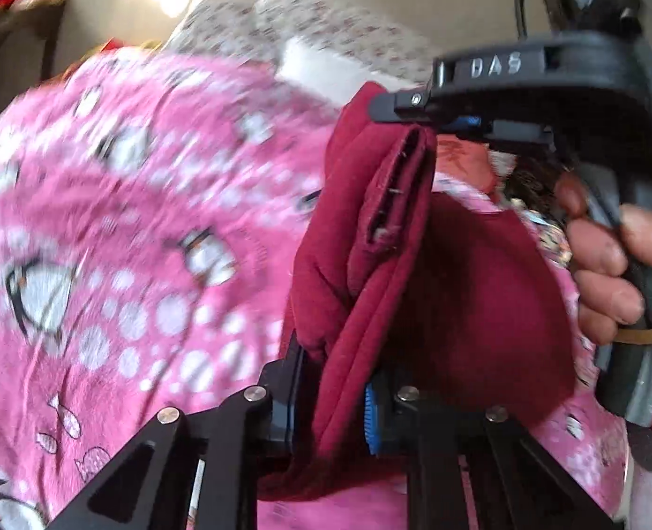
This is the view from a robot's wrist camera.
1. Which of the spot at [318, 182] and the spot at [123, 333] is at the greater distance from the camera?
the spot at [318, 182]
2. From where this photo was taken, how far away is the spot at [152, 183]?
19.1 cm
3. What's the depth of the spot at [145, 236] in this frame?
16.6 cm
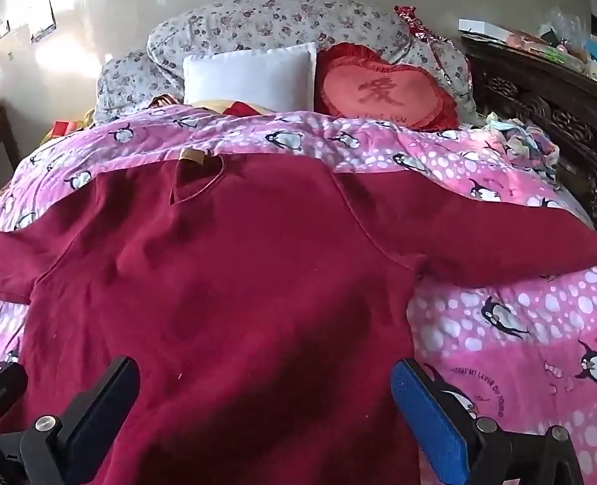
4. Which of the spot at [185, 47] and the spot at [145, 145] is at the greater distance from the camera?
the spot at [185, 47]
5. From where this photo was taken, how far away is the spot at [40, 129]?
118.7 cm
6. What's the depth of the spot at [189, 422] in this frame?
15.5 cm
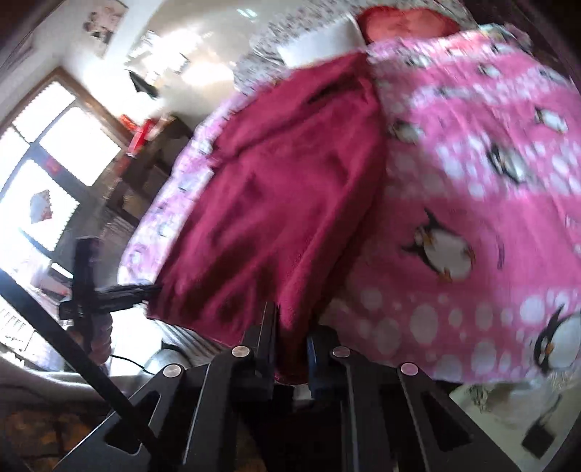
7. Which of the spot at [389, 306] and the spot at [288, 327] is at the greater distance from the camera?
the spot at [389, 306]
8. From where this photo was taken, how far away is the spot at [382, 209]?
16.5 cm
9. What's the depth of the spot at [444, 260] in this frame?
12.0 cm
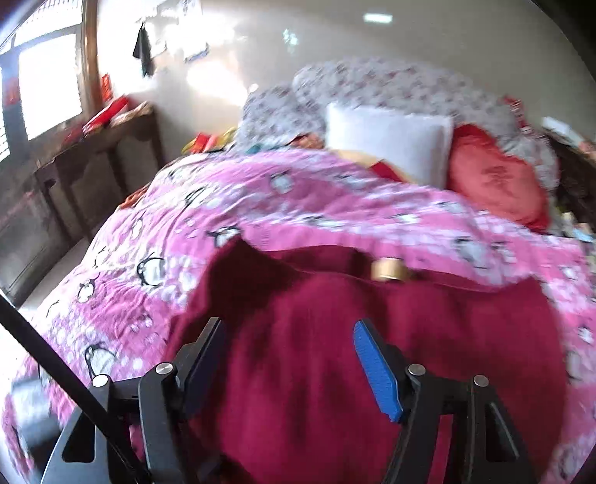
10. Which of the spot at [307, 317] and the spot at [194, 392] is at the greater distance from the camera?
the spot at [307, 317]
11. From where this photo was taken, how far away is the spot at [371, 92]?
67.4 cm
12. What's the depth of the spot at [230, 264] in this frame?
18.5 cm
